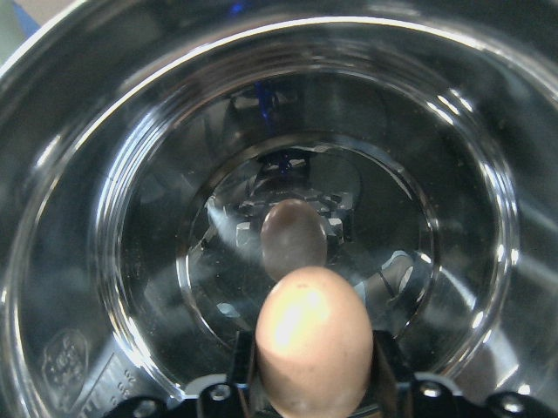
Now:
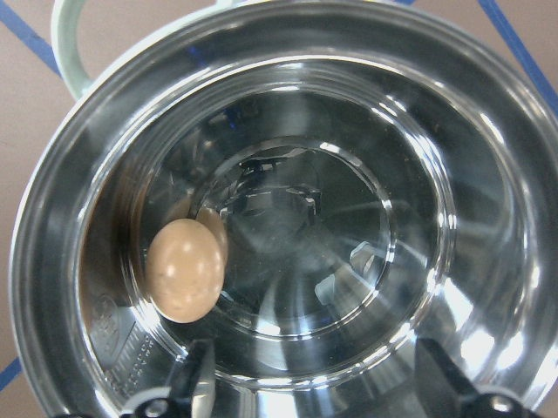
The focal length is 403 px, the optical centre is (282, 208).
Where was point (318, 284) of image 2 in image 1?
hidden
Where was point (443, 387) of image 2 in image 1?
on the gripper
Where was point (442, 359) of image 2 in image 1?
on the gripper
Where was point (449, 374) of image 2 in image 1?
on the gripper
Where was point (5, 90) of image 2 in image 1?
out of view
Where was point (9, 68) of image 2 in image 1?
out of view
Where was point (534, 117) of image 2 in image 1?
out of view
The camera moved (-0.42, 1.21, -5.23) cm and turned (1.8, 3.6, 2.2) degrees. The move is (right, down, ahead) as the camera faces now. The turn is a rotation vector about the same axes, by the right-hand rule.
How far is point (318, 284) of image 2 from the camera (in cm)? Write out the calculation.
Same point in image 1: hidden, so can't triangulate
Estimated depth: about 27.8 cm
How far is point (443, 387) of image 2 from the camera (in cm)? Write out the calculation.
Same point in image 1: it moves with the camera, so can't triangulate
Estimated depth: about 12.3 cm
